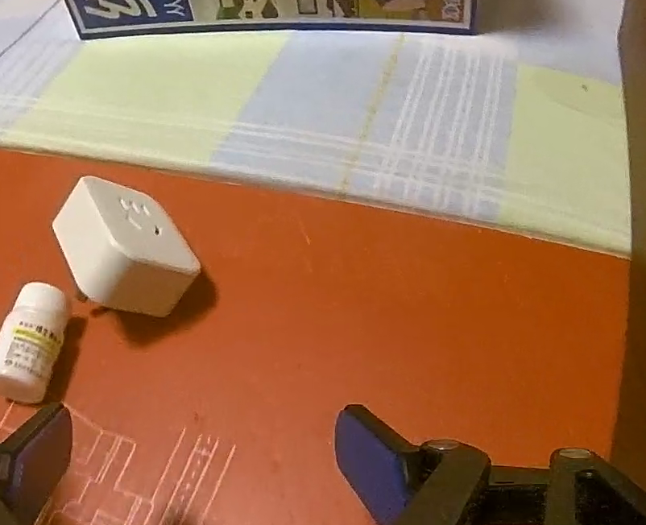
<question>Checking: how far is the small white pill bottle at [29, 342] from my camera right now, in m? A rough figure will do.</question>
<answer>0.22 metres</answer>
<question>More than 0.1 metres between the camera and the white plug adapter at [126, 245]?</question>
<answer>Yes</answer>
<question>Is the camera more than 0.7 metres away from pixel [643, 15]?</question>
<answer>No</answer>
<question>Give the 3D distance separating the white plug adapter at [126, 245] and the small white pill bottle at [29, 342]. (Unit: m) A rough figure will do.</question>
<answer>0.06 metres</answer>
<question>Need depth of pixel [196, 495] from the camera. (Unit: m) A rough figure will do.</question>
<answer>0.21 metres</answer>
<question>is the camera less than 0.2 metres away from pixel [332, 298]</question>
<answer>No</answer>
